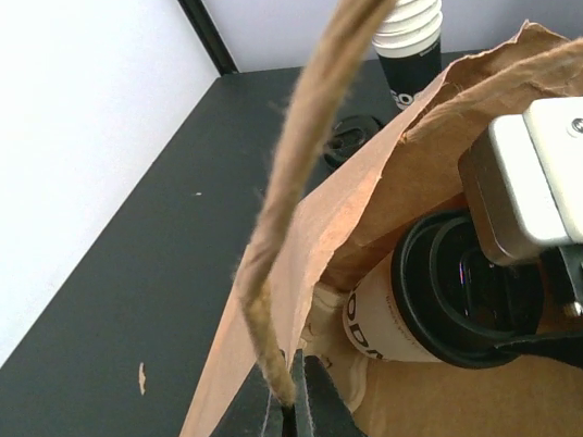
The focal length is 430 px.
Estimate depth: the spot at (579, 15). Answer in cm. 58.5 cm.
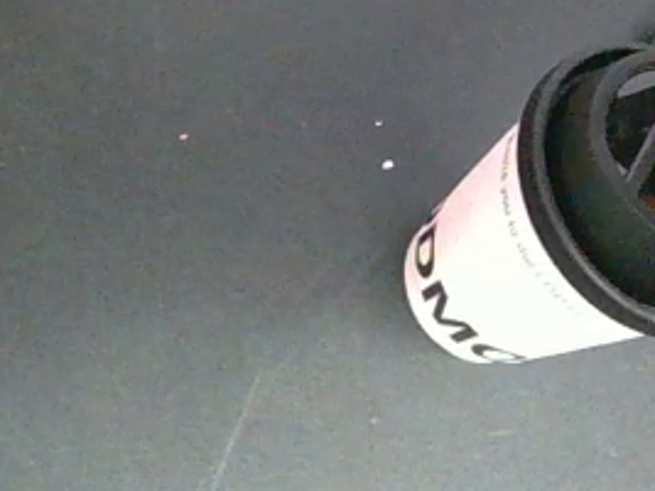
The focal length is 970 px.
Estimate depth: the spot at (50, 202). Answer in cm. 32.1 cm.
